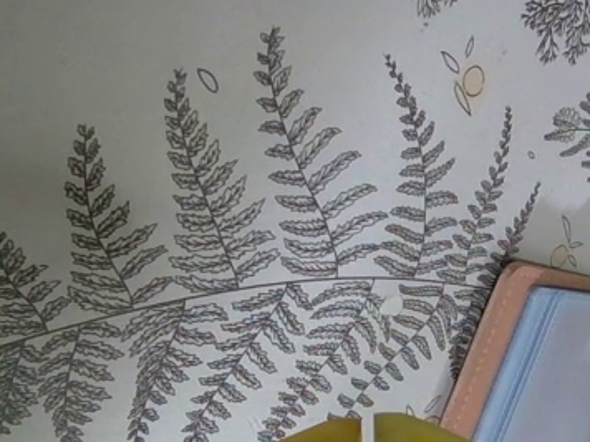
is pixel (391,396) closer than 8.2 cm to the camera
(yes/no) no
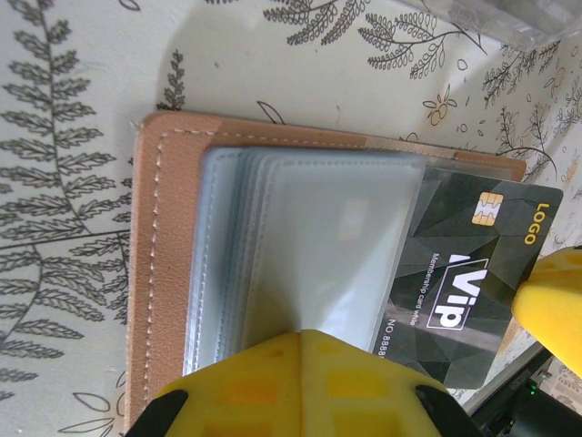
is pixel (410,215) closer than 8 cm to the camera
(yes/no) no
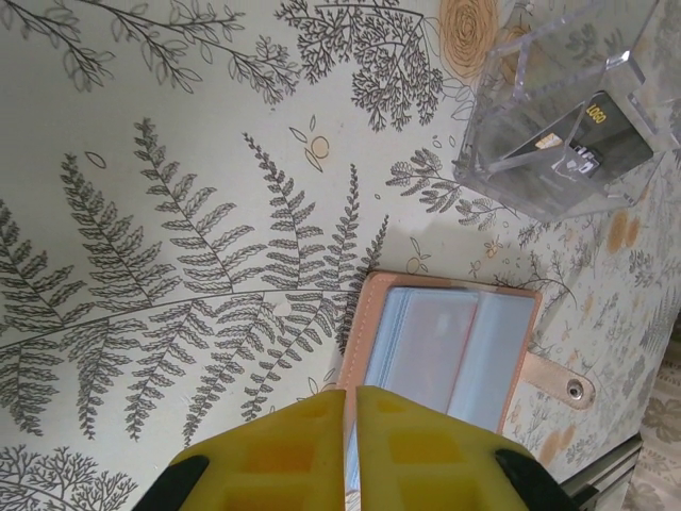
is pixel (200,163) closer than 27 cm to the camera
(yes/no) yes
